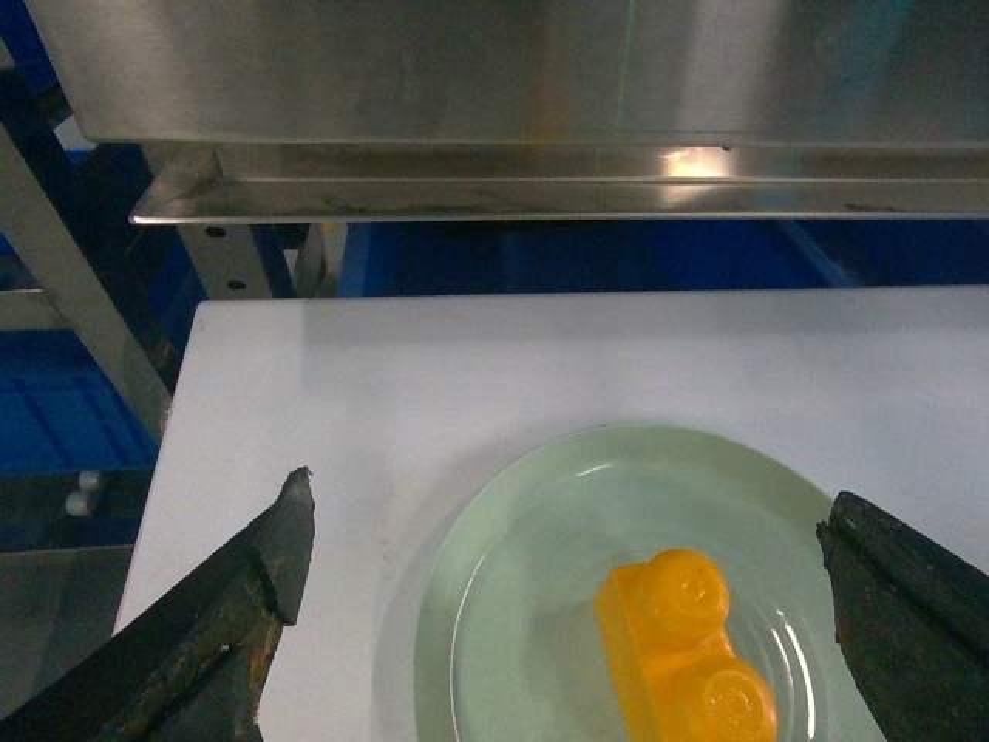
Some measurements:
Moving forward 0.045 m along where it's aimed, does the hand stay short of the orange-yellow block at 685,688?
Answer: No.
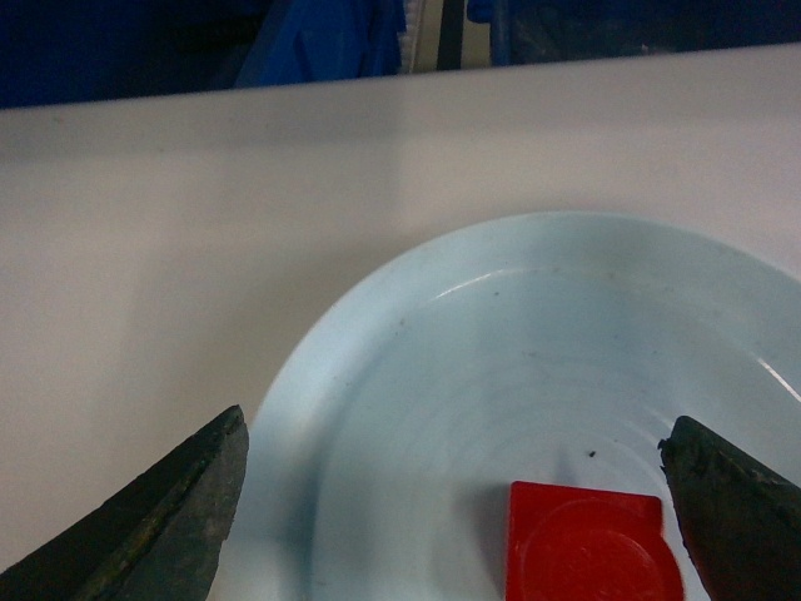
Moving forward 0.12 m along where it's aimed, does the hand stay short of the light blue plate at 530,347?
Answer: No.
